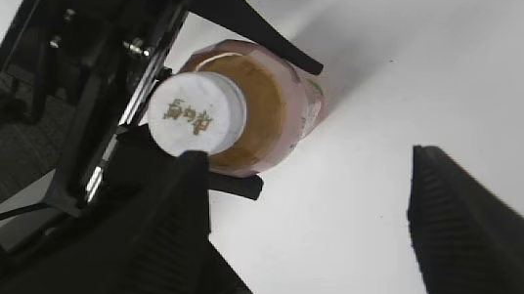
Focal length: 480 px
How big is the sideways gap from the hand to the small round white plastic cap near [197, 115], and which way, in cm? Something like 3.8 centimetres to the left.
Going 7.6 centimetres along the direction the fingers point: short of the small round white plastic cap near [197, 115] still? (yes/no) no
